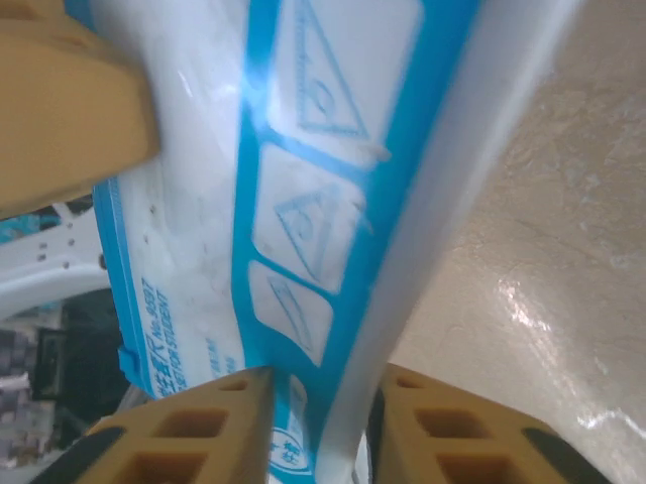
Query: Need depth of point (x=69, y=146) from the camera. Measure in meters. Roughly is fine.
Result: 0.06
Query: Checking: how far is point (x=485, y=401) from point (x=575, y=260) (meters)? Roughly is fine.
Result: 0.14
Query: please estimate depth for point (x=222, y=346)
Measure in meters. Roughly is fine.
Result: 0.10
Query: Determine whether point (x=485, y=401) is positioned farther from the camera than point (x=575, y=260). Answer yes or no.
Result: No.
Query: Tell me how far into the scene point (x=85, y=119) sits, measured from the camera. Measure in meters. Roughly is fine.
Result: 0.06
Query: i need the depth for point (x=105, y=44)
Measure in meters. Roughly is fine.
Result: 0.08
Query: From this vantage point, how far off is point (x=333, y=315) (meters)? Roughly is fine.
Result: 0.08
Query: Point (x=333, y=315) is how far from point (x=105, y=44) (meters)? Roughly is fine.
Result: 0.07
